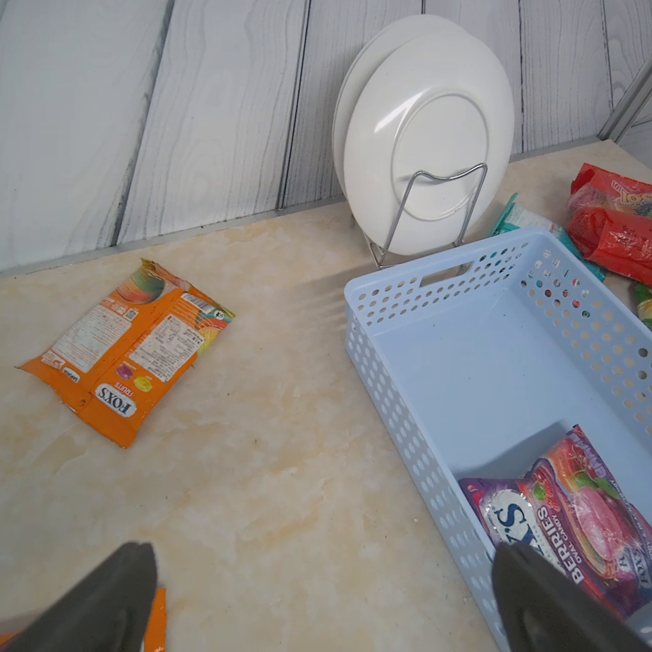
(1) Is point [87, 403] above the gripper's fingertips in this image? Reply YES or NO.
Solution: YES
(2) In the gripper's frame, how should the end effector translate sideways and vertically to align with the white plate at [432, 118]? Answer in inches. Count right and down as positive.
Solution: (+4.5, -4.3)
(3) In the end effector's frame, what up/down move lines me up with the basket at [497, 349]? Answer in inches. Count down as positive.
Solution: +3.9
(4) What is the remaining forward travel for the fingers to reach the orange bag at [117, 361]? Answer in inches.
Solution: 9.5
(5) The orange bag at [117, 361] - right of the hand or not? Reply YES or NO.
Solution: NO
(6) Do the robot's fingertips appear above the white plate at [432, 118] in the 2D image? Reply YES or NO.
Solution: NO
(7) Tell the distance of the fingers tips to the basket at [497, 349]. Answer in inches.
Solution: 14.7
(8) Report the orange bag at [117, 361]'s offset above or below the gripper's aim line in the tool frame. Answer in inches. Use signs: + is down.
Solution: +3.3
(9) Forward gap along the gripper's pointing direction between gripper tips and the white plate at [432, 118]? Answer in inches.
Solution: 13.2
